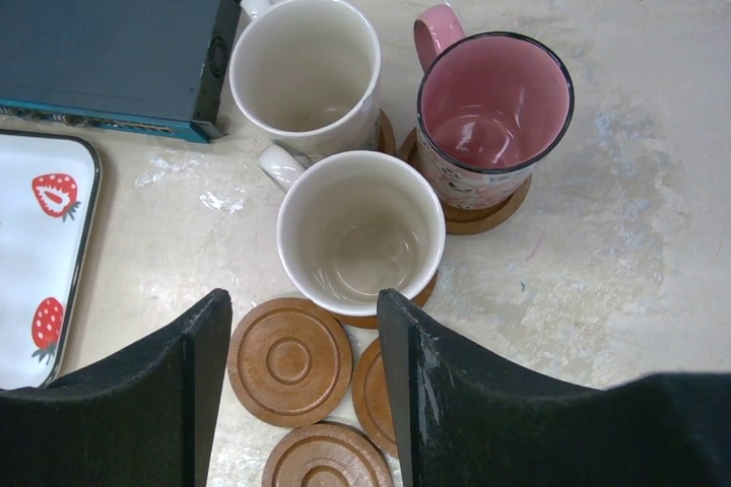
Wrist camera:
1. Is my hand over to the right of the cream mug at (361, 232)?
no
2. In this image, would the cream mug at (361, 232) be right or left of the pink-lined mug at (495, 96)?
left
3. Against the cream mug at (361, 232), is the pink-lined mug at (495, 96) down or up in the picture?
up
4. i'm wondering: would 30 centimetres forward take the fingertips past the pink-lined mug at (495, 96)?
yes
5. In the direction the gripper is pointing, would moving 7 centimetres take the fingertips beyond the cream mug at (361, 232)?
no
